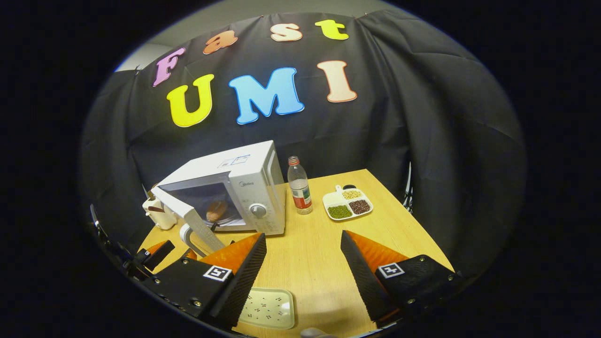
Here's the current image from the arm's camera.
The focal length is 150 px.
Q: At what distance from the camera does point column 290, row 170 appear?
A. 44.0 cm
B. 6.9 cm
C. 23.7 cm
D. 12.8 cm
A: A
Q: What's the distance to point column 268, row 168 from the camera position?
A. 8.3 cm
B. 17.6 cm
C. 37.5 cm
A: C
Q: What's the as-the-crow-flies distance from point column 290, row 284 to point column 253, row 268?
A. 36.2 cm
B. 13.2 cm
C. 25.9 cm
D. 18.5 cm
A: C
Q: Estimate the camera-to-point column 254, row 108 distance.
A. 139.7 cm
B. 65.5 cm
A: B
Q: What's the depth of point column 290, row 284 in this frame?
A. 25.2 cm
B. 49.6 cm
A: A
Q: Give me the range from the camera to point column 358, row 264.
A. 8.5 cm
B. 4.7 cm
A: A
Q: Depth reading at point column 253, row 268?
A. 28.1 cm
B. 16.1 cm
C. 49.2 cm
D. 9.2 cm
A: D
